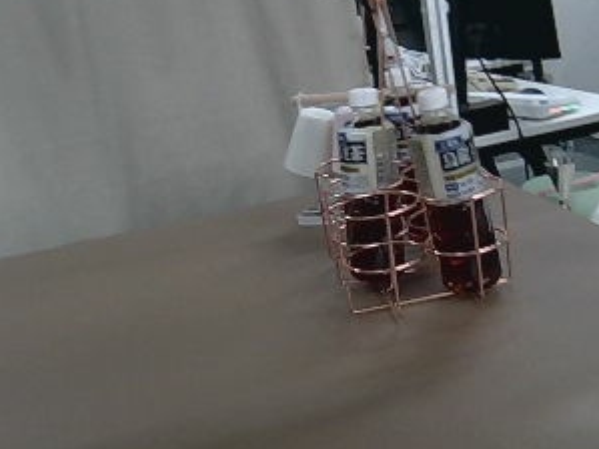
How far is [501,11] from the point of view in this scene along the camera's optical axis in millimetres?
2272

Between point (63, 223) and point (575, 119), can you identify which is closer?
point (63, 223)

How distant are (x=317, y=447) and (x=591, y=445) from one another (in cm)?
20.8

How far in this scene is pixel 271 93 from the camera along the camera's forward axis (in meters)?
2.067

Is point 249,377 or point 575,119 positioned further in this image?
point 575,119

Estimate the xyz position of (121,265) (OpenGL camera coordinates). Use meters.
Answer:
(-0.247, -0.057, -1.299)

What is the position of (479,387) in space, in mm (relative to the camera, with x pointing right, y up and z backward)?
(151, -137, -767)

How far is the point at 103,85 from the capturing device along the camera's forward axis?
1989 millimetres

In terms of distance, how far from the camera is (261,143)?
81.96 inches

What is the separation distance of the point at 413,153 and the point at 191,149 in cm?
115.8

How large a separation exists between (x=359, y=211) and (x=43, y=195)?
1.154m

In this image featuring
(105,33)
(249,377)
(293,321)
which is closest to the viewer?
(249,377)

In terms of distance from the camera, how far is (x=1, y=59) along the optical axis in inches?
76.38

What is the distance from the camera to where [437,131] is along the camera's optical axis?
3.032 ft

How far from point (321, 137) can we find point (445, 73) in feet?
1.080

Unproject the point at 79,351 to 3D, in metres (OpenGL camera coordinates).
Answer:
(-0.237, -0.138, -1.011)

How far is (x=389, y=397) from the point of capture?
780 millimetres

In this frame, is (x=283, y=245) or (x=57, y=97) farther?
(x=57, y=97)

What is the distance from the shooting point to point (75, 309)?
1.148m

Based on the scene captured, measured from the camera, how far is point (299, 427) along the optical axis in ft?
2.482

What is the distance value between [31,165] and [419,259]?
3.839 ft

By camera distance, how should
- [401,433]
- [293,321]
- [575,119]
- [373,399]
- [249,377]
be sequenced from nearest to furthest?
[401,433], [373,399], [249,377], [293,321], [575,119]

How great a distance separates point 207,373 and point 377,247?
0.246 meters
